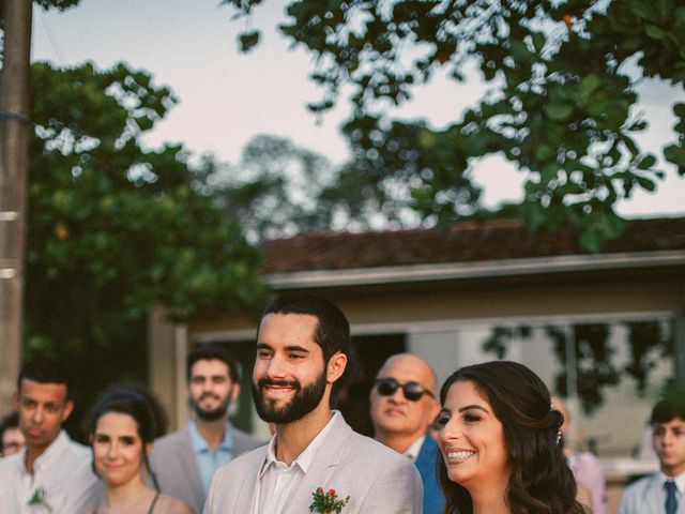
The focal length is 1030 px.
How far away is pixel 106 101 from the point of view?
10867mm

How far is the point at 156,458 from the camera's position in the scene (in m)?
6.09

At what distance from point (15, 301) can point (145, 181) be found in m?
7.22

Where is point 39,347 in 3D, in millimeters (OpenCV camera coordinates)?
(-3433, 1023, 11602)

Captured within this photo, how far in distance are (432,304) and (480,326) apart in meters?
0.72

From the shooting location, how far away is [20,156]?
5020 millimetres

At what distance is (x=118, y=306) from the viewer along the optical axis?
1313cm

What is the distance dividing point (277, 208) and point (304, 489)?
1667 inches

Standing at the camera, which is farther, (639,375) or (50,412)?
(639,375)

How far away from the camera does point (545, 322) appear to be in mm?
13539

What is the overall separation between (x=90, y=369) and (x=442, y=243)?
239 inches

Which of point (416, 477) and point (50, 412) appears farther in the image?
point (50, 412)

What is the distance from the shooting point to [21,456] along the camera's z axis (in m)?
5.46

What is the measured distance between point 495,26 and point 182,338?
984 centimetres

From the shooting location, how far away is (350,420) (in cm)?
1342

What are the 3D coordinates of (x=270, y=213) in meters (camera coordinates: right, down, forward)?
(-3.17, -1.90, 45.03)

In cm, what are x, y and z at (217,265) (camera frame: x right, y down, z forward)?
(-158, 10, 1303)

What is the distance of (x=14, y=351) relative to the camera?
534cm

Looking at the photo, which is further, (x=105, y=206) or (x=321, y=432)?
(x=105, y=206)

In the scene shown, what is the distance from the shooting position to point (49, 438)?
5.35 metres

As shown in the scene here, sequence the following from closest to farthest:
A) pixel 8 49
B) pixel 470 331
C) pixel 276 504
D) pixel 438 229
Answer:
pixel 276 504 < pixel 8 49 < pixel 438 229 < pixel 470 331

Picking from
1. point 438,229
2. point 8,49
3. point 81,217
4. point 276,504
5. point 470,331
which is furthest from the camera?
point 470,331

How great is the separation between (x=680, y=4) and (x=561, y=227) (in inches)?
48.5
